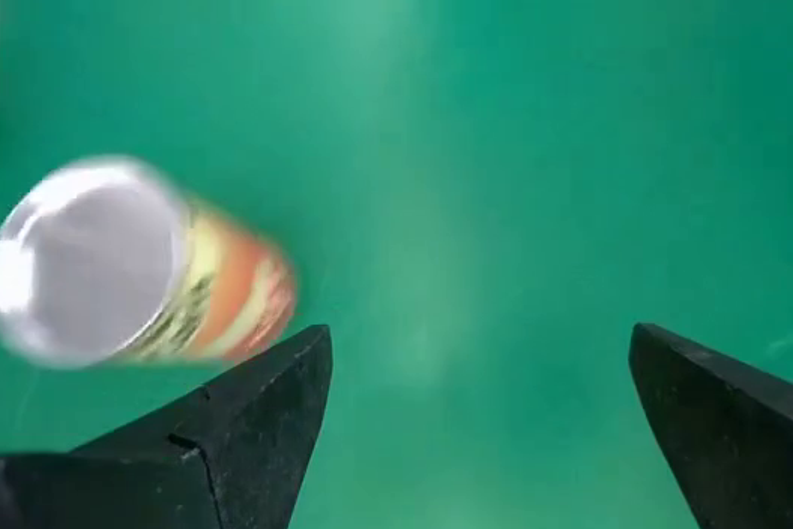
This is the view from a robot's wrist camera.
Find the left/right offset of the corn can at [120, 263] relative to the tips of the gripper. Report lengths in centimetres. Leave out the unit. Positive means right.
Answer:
-11.9
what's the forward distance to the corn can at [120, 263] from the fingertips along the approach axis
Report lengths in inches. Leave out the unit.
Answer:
2.2
